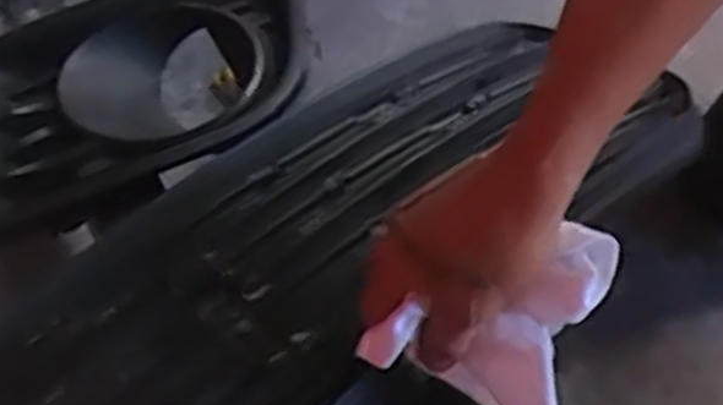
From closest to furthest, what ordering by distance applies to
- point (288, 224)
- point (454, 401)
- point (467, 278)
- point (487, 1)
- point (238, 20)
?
point (467, 278) → point (454, 401) → point (288, 224) → point (238, 20) → point (487, 1)

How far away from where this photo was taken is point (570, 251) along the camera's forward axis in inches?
18.61

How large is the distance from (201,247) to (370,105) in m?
0.163

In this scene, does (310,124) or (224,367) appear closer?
(224,367)

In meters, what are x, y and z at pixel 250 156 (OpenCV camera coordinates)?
(-0.073, -0.031, 0.629)

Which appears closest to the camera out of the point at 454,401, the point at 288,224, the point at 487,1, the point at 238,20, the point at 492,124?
the point at 454,401

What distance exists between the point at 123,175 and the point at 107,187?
0.013 m

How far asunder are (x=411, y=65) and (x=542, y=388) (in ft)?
0.971

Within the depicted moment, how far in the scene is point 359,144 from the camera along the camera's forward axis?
2.107 ft

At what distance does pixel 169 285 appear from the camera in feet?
1.885

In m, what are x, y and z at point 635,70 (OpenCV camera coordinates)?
(0.120, -0.058, 0.416)

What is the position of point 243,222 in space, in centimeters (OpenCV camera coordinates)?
(-7.5, 1.2, 60.4)

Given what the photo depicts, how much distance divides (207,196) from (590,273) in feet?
0.857

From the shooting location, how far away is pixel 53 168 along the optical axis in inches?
25.29

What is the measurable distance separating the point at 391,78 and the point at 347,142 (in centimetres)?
7.7

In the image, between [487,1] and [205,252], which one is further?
[487,1]

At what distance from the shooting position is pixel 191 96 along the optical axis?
1.137m

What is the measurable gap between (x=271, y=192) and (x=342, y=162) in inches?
2.05

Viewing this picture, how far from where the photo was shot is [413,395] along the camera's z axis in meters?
0.537

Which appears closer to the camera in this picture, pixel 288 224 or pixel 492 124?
pixel 288 224

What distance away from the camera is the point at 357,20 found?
1.314 m

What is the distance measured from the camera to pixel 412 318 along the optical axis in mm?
476

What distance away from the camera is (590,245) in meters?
0.475
